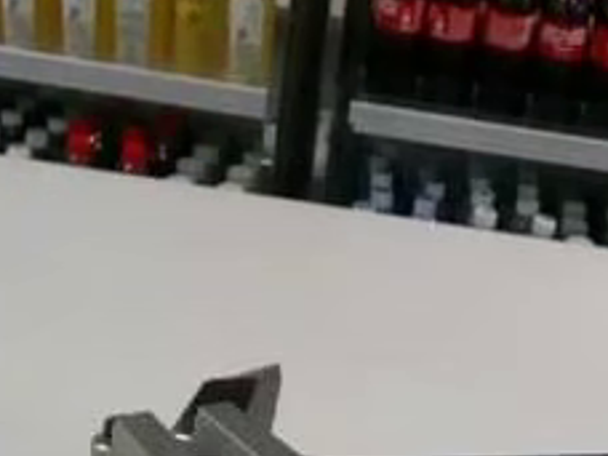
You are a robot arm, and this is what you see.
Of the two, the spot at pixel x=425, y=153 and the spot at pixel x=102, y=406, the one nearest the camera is the spot at pixel x=102, y=406.
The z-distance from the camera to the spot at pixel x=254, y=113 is 1.16m.
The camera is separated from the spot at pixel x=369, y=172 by 1.36m.
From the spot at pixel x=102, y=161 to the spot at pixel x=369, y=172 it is 0.38m.
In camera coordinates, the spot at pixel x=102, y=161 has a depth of 1.28m.
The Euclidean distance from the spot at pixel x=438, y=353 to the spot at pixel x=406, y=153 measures 0.91m.
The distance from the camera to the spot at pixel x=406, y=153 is 1.38m.
